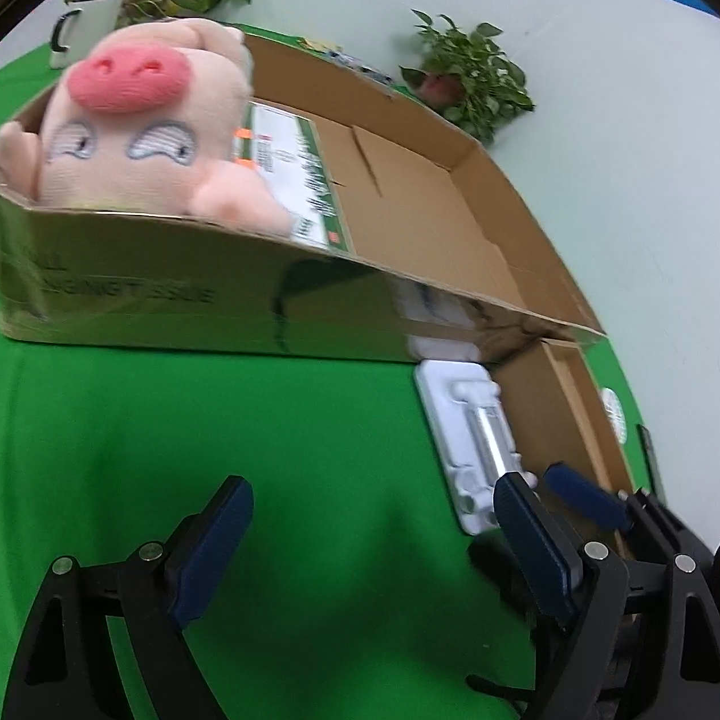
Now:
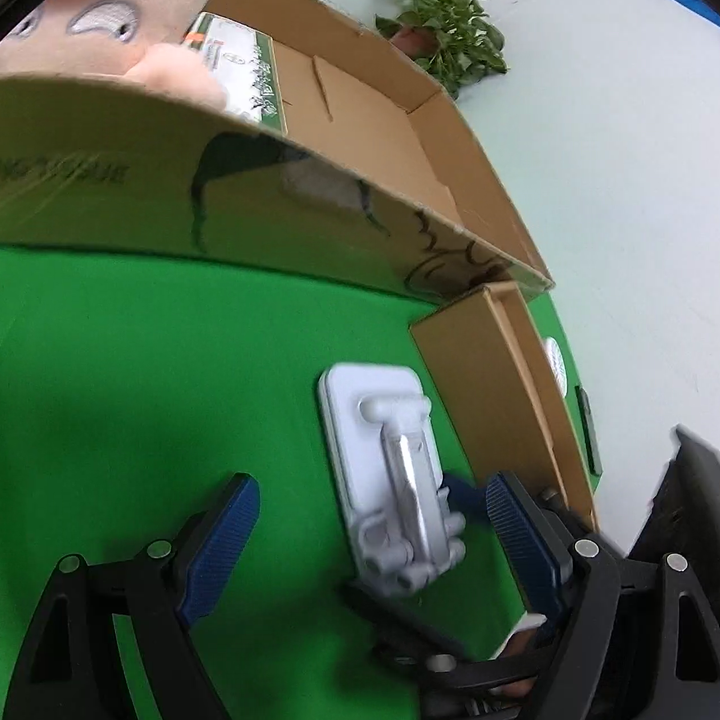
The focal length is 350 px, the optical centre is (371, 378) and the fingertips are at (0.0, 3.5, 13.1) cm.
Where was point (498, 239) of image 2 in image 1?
[550, 297]
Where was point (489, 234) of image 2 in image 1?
[541, 292]
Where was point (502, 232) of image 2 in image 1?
[553, 288]
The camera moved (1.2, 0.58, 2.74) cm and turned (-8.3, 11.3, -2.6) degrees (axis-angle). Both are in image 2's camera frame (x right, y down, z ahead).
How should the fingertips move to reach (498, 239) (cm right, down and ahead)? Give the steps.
In image 1: (550, 297)
Lens distortion: too large to triangulate
Depth by eye ≈ 28.9 cm
Right of the camera ≈ 11.7 cm
Down from the camera ≈ -12.8 cm
From the fingertips = (right, down, depth) - fingertips = (11.7, -12.8, 28.9) - (0.0, 3.5, 13.1) = (11.7, -16.3, 15.8) cm
Is that point where the fingertips would close? no
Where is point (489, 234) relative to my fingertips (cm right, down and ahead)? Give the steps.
In image 1: (541, 292)
Lens distortion: too large to triangulate
Depth by eye ≈ 29.5 cm
Right of the camera ≈ 11.1 cm
Down from the camera ≈ -13.6 cm
From the fingertips = (right, down, depth) - fingertips = (11.1, -13.6, 29.5) - (0.0, 3.5, 13.1) = (11.1, -17.1, 16.4) cm
Is that point where the fingertips would close? no
